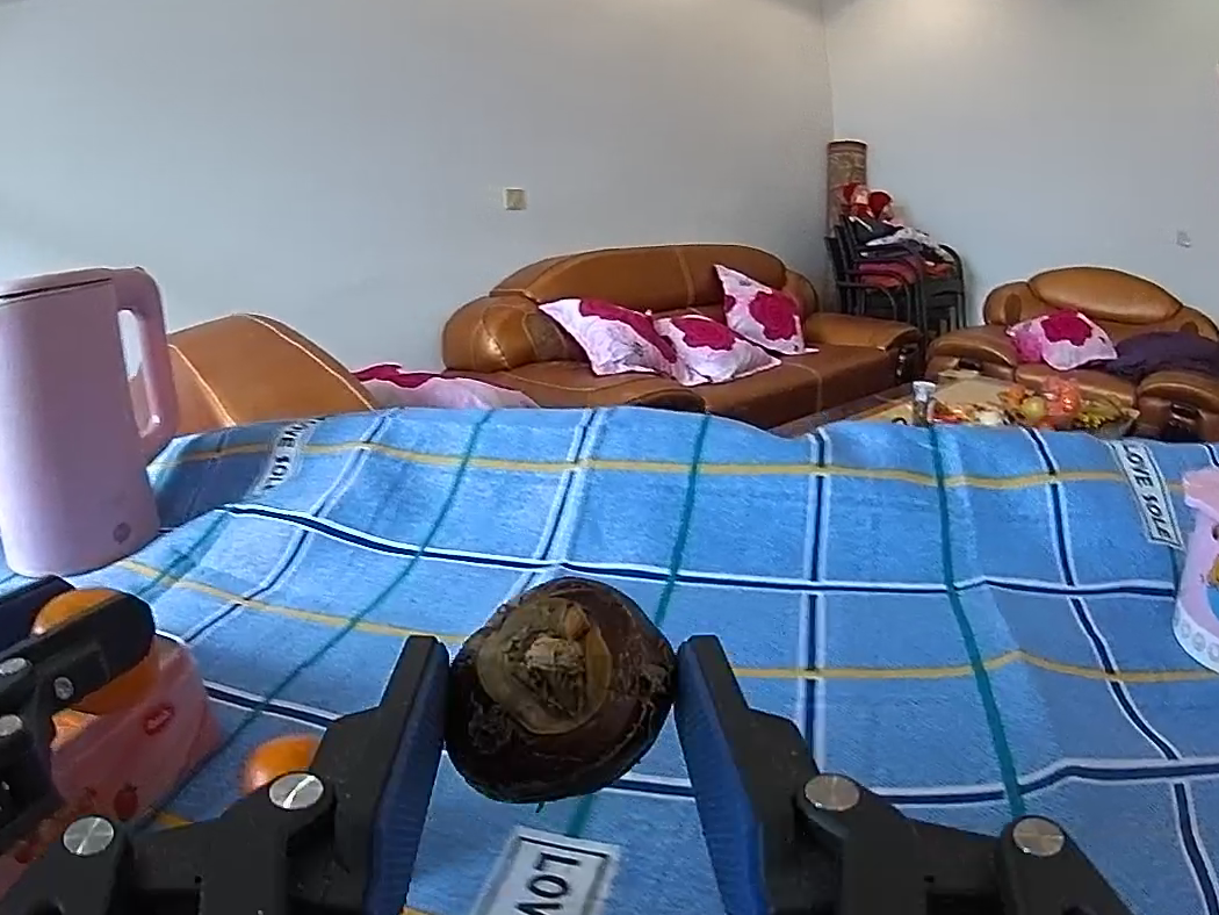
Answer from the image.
Not the length, the width: how wide is the dark brown fruit? Give it in m. Roughly is fine. Just the number.
0.04

I'd like the distance from the camera to the dark brown fruit. Give it in m. Roughly is fine. Just the number.
0.11

